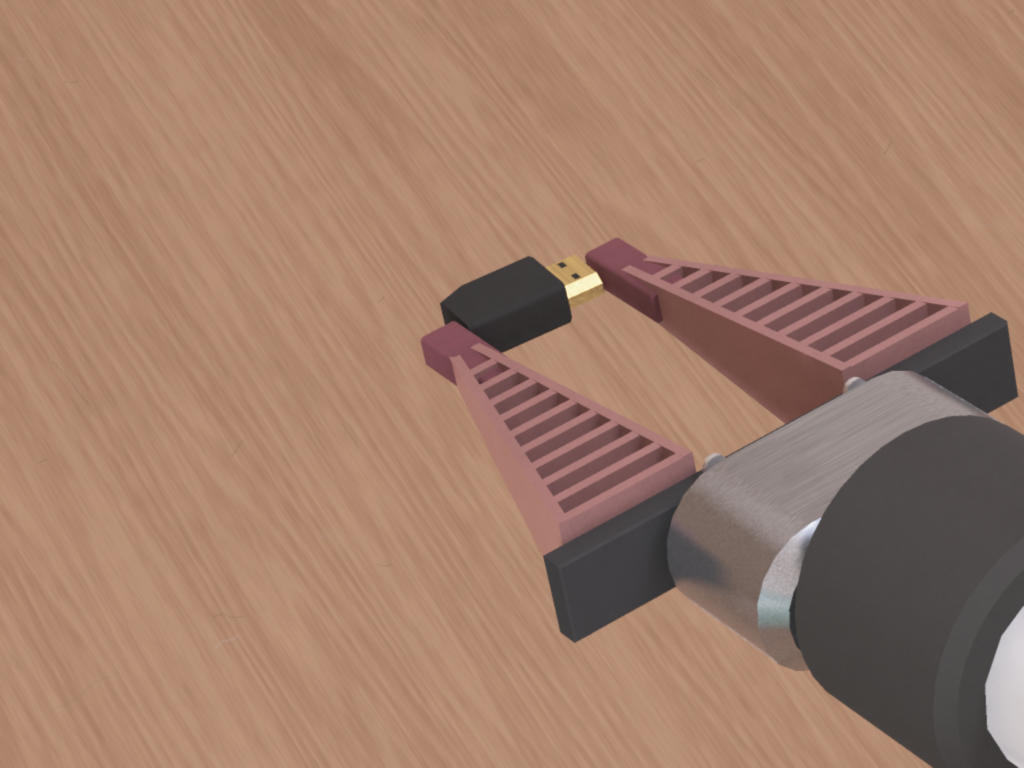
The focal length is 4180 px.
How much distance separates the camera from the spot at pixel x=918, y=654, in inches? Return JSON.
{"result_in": 29.1}
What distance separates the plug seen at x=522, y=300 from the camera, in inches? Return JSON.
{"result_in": 34.6}
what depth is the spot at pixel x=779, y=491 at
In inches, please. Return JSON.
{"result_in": 30.8}
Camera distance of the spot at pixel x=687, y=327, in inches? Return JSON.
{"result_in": 34.2}
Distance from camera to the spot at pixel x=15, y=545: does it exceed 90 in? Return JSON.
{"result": false}
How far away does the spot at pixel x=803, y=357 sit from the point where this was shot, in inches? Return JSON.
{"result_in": 32.6}
